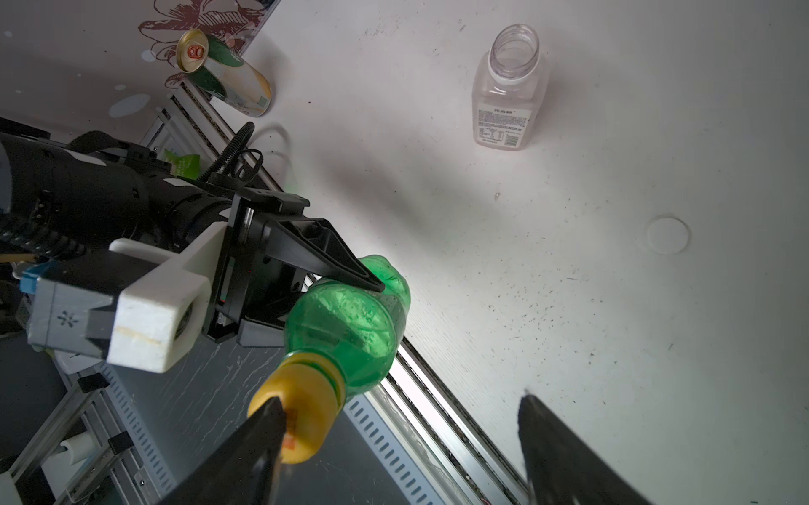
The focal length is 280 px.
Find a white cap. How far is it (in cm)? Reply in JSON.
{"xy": [667, 234], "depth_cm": 32.2}
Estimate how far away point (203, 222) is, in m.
0.198
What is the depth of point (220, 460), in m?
0.067
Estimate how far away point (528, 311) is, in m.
0.359
